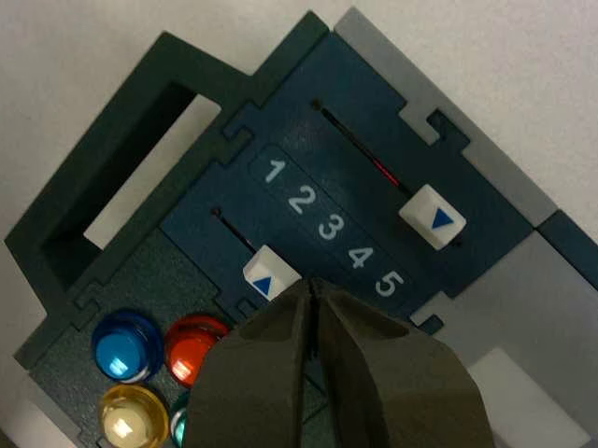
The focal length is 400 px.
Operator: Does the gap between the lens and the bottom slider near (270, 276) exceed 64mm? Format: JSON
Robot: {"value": true}
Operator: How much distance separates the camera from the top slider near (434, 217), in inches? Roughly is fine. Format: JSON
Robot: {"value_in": 5}
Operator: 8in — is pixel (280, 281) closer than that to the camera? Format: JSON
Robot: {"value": true}
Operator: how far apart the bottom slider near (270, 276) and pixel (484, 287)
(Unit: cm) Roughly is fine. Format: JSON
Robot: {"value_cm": 8}
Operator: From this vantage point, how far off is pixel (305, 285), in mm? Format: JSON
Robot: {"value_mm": 130}
